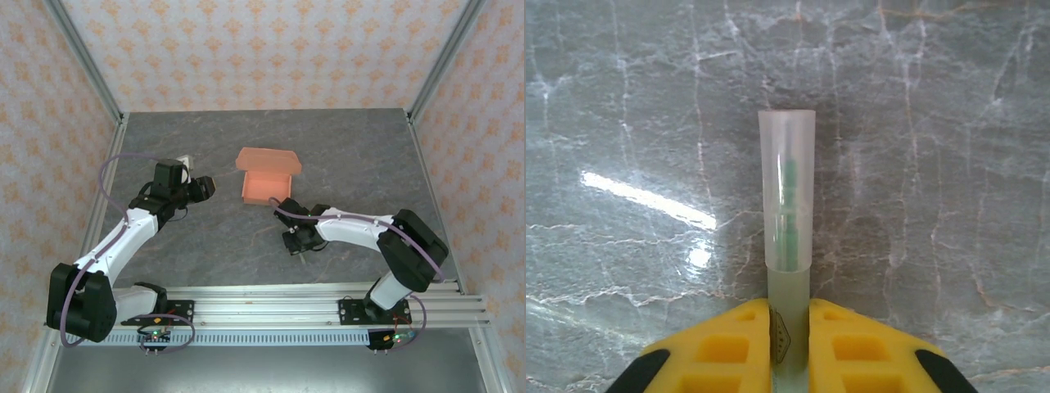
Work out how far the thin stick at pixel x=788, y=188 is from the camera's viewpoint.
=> 74 mm
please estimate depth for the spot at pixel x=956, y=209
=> 83 mm
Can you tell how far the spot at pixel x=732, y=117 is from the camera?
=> 79 mm
